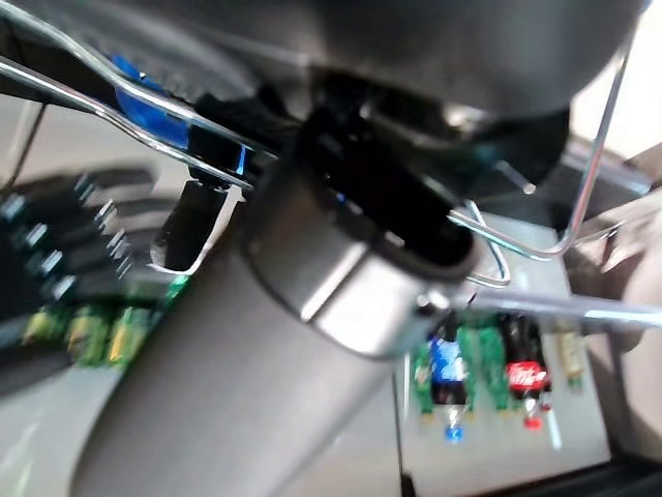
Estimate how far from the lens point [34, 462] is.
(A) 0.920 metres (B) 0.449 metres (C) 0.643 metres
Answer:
B
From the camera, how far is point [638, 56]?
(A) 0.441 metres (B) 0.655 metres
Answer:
B
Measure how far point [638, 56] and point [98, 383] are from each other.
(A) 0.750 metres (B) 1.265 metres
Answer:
B
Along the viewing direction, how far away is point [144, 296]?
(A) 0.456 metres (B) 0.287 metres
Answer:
A
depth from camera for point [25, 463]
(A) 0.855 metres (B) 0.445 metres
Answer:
B
